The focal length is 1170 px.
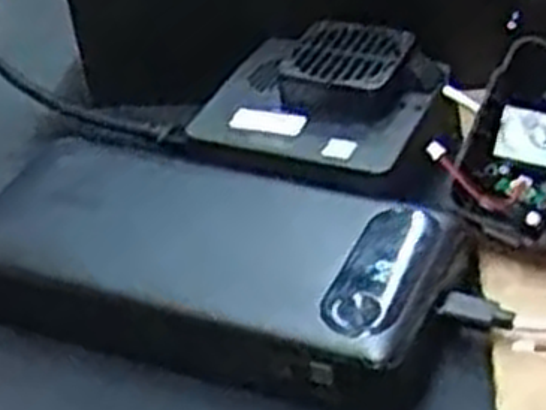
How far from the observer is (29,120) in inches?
18.67

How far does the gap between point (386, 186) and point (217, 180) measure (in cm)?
6.1

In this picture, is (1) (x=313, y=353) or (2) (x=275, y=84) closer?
(1) (x=313, y=353)

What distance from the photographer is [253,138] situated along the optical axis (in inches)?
16.07

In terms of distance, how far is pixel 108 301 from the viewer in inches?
14.49

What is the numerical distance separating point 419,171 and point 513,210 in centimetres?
3.9

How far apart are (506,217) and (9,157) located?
0.203 metres

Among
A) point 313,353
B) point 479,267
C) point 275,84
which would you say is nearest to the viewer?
point 313,353

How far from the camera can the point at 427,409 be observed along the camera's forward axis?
13.26 inches

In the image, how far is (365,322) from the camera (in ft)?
1.117

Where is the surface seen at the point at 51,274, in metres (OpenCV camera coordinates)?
(-0.070, 0.022, 0.378)

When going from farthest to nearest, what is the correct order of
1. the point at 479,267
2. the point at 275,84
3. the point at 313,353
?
the point at 275,84, the point at 479,267, the point at 313,353

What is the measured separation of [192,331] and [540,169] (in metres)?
0.129

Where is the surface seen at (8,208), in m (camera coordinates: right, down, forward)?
(-0.088, 0.001, 0.395)

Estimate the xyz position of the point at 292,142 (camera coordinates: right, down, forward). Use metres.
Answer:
(0.007, -0.022, 0.405)

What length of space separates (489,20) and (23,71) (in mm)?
187

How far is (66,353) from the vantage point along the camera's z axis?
1.234 feet

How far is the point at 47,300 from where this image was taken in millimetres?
378

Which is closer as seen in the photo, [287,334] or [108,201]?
[287,334]

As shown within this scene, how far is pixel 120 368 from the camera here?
1.202ft

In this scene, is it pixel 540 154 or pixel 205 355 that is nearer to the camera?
pixel 205 355

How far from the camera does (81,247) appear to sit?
38.5 centimetres

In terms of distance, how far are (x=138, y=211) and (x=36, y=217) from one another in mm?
33
